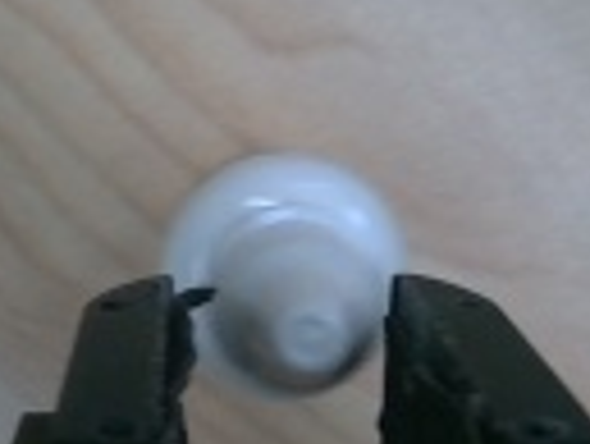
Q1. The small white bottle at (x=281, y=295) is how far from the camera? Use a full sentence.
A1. The camera is separated from the small white bottle at (x=281, y=295) by 11.5 centimetres.

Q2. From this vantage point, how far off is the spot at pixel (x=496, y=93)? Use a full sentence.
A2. The scene depth at the spot at pixel (x=496, y=93) is 17.1 centimetres.

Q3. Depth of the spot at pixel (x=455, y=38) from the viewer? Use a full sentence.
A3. The camera sees the spot at pixel (x=455, y=38) at a depth of 17.0 centimetres.

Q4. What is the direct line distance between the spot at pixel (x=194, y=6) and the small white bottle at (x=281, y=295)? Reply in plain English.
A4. Straight-line distance, the spot at pixel (x=194, y=6) to the small white bottle at (x=281, y=295): 7.0 centimetres.

